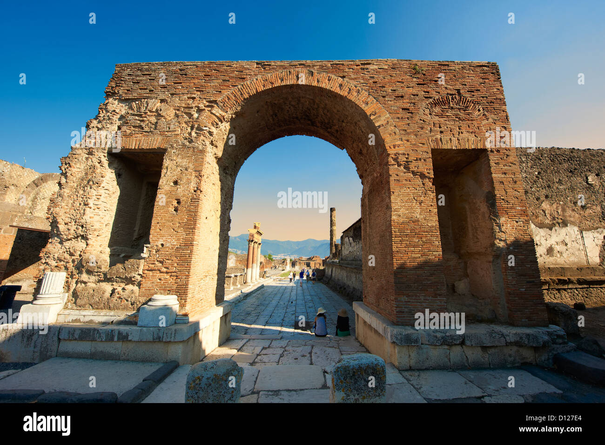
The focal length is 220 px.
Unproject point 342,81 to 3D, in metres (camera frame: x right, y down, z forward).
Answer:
(1.08, -3.82, 6.11)

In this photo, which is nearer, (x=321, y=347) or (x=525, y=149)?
(x=321, y=347)

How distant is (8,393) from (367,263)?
728cm

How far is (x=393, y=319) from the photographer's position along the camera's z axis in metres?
4.93

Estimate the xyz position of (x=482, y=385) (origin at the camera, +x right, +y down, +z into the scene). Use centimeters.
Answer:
(305, 275, 380)

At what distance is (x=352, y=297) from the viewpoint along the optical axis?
1395 cm

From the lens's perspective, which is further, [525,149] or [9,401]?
[525,149]

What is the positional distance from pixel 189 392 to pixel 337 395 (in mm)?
1538

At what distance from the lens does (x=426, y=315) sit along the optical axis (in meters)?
4.81

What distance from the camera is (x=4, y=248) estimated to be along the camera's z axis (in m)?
10.1

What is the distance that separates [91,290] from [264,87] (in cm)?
653

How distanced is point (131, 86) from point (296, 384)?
841cm

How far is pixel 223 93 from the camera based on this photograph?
6.16m

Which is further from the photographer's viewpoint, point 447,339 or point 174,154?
point 174,154

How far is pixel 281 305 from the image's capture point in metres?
12.9

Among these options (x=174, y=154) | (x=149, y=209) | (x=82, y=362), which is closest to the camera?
(x=82, y=362)

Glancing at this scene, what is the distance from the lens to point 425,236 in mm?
5160

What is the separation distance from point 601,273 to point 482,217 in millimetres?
6888

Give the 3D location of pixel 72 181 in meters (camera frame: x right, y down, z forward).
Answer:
(-5.78, -1.03, 5.64)

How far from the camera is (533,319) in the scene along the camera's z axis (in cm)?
493

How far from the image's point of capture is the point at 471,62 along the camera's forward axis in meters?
6.38

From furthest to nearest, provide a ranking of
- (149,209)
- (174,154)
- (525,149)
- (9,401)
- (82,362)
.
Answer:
(525,149), (149,209), (174,154), (82,362), (9,401)

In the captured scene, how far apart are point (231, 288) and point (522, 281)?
16.4 m
